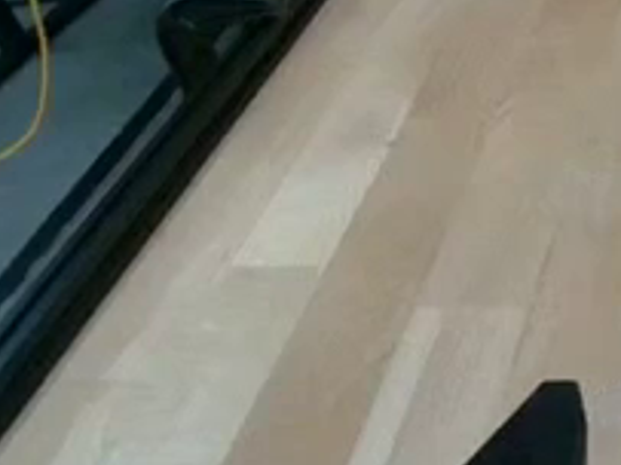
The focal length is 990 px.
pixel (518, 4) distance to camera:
527 mm
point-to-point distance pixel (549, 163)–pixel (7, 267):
1719 mm
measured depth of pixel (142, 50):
2578 mm
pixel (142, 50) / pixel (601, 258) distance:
2326 mm
